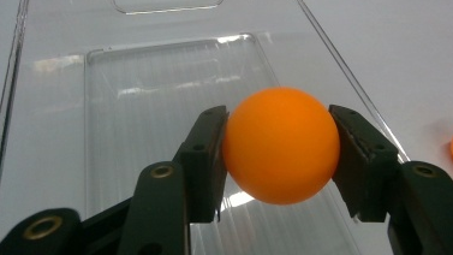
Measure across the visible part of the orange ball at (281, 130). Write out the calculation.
Physical span ~ 3.4 cm
Endpoints: (281, 88), (281, 203)
Apparent span = 203 - 88 = 115 px
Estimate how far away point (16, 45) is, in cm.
21.4
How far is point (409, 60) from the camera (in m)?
0.279
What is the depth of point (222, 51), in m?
0.245
